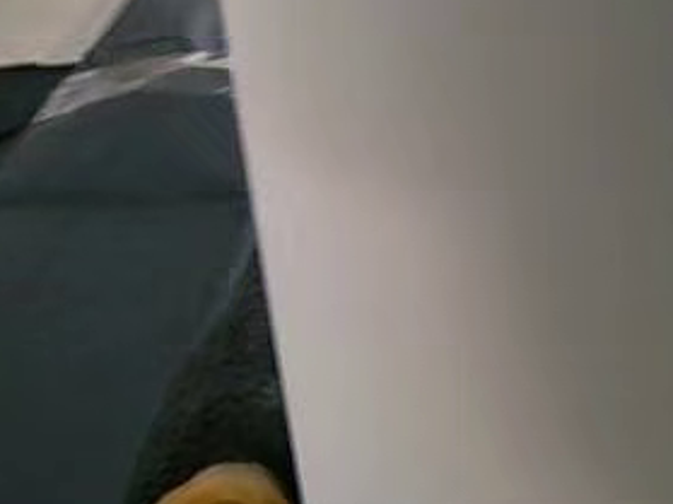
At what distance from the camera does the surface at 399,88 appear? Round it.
2 inches
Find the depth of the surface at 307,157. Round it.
2 inches
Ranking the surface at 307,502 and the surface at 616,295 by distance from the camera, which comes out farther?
The surface at 307,502
